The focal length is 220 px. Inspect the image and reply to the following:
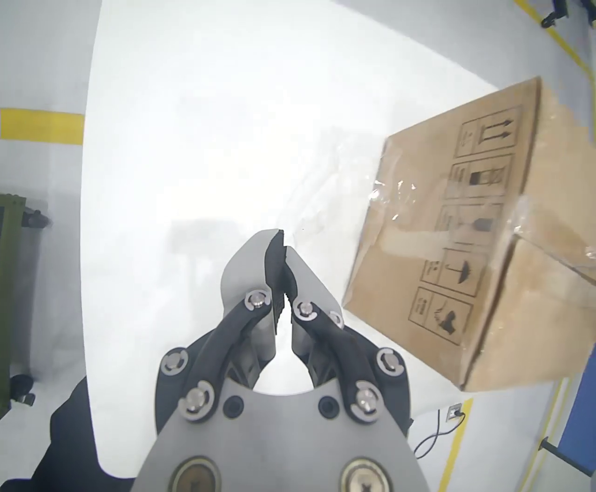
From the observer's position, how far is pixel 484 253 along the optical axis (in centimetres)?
15.5

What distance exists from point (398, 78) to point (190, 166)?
0.932 ft

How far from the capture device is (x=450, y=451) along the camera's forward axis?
1.390m

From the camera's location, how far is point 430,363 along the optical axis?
17.5 centimetres

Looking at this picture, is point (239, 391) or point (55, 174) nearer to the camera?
point (239, 391)

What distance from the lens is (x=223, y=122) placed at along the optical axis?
0.733 feet

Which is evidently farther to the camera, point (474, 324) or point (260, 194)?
point (260, 194)

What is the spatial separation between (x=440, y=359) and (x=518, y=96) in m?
0.205

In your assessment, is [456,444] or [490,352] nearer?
[490,352]

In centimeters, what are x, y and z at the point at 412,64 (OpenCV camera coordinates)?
(17.0, -24.7, 27.9)

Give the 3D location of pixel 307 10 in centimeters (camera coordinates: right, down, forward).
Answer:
(2.5, -26.8, 23.2)

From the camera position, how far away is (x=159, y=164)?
21.1cm

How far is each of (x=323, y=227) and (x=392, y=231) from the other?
0.257ft

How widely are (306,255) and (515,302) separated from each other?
7.45 inches

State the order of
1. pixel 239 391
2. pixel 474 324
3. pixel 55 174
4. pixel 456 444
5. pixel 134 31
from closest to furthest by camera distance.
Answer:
pixel 239 391, pixel 474 324, pixel 134 31, pixel 55 174, pixel 456 444

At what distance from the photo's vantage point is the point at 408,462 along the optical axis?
47 mm

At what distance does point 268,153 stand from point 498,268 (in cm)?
22.5

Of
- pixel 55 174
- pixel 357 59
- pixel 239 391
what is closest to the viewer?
pixel 239 391

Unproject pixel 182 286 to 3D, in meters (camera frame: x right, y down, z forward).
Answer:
(-0.109, 0.038, 0.235)

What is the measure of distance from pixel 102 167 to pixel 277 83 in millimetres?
193

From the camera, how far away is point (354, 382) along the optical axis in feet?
0.201

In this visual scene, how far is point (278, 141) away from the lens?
0.243 meters

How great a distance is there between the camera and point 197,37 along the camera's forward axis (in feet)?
0.671
